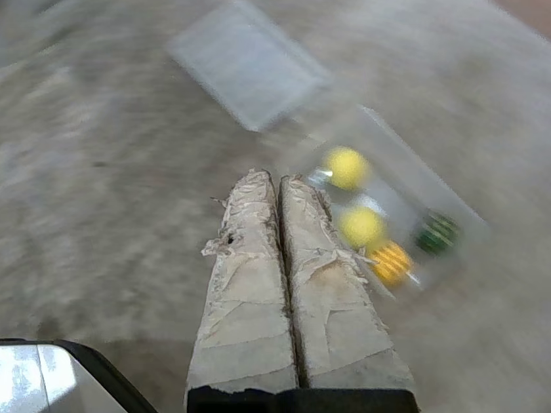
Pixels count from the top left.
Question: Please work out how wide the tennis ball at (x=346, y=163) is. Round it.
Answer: Approx. 7 centimeters

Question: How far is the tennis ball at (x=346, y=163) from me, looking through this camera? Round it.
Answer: Approx. 67 centimeters

